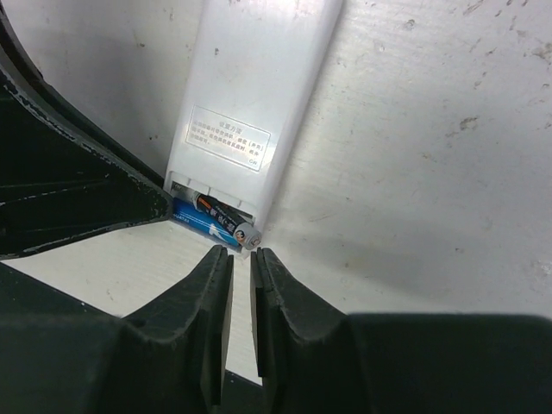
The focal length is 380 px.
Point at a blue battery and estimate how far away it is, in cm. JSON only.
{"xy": [196, 219], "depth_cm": 19.1}
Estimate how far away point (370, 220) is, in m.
0.18
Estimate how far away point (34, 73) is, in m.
0.16
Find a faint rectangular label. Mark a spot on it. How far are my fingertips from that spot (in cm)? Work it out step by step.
Where the fingertips would meet: pixel (240, 252), depth ≈ 14.9 cm
Faint rectangular label: pixel (219, 134), depth ≈ 16.8 cm
Forward = object depth - fingertip depth = 16.8 - 14.9 = 1.9 cm
Right of the fingertips ≈ -1.0 cm
Down from the fingertips ≈ -5.1 cm
Total distance = √(forward² + right² + down²) = √(1.9² + (-1.0)² + (-5.1)²) = 5.5 cm
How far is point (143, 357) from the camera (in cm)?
4.4
